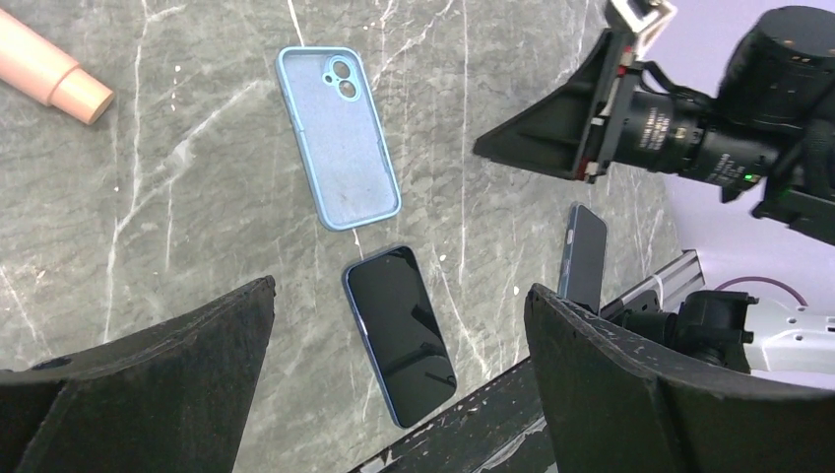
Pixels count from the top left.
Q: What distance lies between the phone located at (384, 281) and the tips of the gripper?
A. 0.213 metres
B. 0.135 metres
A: A
